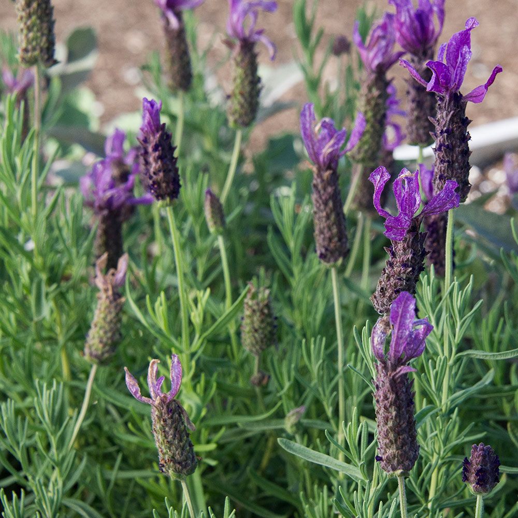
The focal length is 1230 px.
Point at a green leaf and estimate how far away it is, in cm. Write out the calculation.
Position in the image: (320, 459)
Edges: (277, 440), (364, 478)
Apparent size = √((364 − 277)² + (478 − 440)²) = 95 px
True size ≈ 2.5 cm
Depth = focal length × true size / apparent size = 1230 × 2.5 / 95 = 32.4 cm
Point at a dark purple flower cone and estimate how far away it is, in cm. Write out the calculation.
Position in the image: (394, 421)
Edges: (385, 365), (400, 474)
Apparent size = √((400 − 385)² + (474 − 365)²) = 110 px
True size ≈ 2.6 cm
Depth = focal length × true size / apparent size = 1230 × 2.6 / 110 = 29.1 cm
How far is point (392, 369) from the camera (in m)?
0.285
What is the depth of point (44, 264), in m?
0.411
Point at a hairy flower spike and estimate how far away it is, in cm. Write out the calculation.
Position in the image: (397, 383)
Edges: (394, 473), (400, 293)
Apparent size = √((400 − 394)² + (473 − 293)²) = 180 px
True size ≈ 4.2 cm
Depth = focal length × true size / apparent size = 1230 × 4.2 / 180 = 28.7 cm
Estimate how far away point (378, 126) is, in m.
0.414
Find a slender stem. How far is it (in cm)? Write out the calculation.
Position in the image: (340, 356)
Edges: (334, 266), (342, 460)
Apparent size = √((342 − 334)² + (460 − 266)²) = 194 px
True size ≈ 5.7 cm
Depth = focal length × true size / apparent size = 1230 × 5.7 / 194 = 36.1 cm
